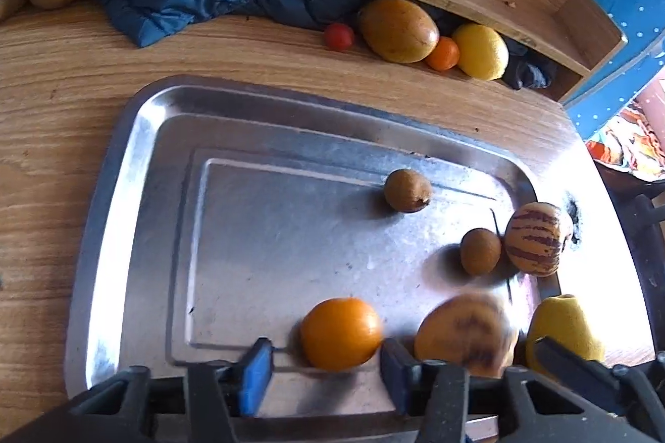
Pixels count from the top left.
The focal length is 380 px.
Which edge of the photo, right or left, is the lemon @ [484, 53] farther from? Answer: Left.
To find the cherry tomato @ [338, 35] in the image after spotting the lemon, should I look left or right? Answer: Left.
